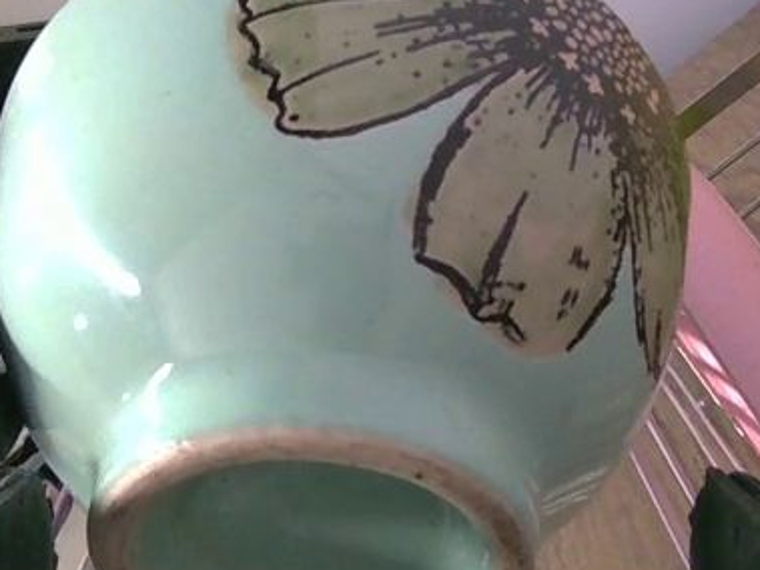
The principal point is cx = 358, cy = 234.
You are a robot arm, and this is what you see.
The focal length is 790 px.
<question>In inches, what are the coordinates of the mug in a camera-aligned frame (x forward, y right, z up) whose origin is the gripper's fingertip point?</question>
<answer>(-0.4, -0.2, 1.4)</answer>
